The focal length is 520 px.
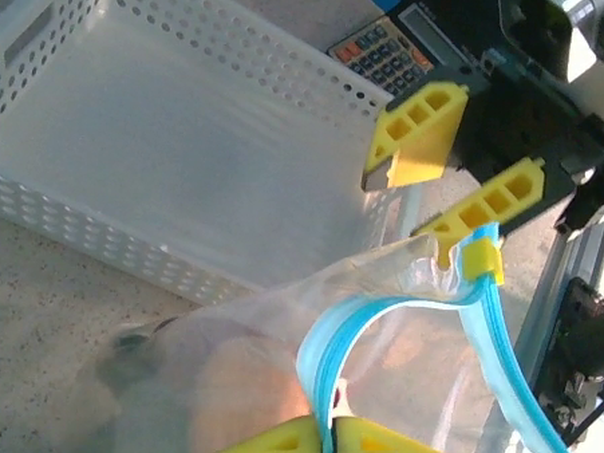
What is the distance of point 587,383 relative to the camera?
1.789ft

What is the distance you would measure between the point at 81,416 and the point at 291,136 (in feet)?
1.055

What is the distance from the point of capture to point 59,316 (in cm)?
37.2

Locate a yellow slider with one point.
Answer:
(480,259)

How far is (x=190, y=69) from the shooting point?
0.522 m

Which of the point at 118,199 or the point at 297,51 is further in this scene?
the point at 297,51

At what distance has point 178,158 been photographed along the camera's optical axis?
471 mm

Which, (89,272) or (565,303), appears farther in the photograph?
(565,303)

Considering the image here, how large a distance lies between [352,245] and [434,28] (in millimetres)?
347

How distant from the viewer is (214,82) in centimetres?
52.8

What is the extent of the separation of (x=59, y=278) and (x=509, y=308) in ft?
1.466

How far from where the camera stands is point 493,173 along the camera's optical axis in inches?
11.02

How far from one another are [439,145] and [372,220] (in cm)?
25.2

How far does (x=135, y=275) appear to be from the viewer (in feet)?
1.315

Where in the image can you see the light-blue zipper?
(326,353)

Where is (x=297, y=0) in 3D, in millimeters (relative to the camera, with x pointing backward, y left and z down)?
(-650, 4, -274)

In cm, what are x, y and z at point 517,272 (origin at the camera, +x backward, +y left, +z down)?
(-59.3, -25.1, 5.4)

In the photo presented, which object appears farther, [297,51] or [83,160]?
[297,51]

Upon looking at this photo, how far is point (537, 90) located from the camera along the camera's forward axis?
23.9cm
